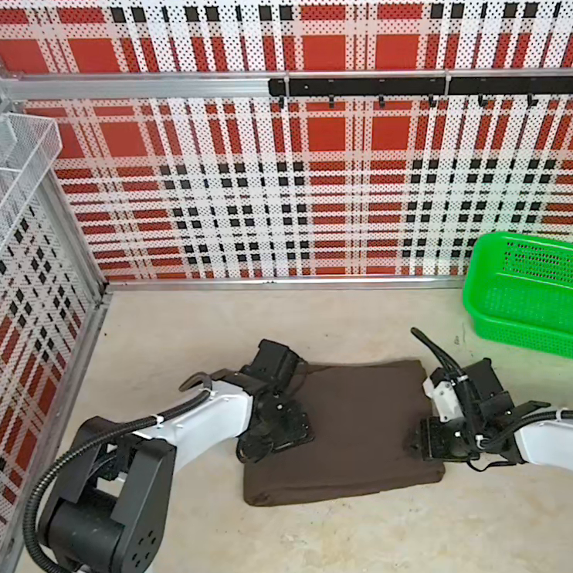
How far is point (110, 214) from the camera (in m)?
1.155
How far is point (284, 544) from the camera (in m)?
0.880
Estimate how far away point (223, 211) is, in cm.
116.5
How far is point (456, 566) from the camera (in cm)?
85.8
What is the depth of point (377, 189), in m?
1.126
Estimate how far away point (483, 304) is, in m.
1.205
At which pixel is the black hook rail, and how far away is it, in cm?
(381, 87), 90.7 cm
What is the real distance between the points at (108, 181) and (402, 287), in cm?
65.0
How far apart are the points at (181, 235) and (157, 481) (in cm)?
81.2
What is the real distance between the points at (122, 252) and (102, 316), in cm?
14.7
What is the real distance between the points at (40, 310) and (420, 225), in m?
0.776
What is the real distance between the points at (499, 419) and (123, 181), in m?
0.832
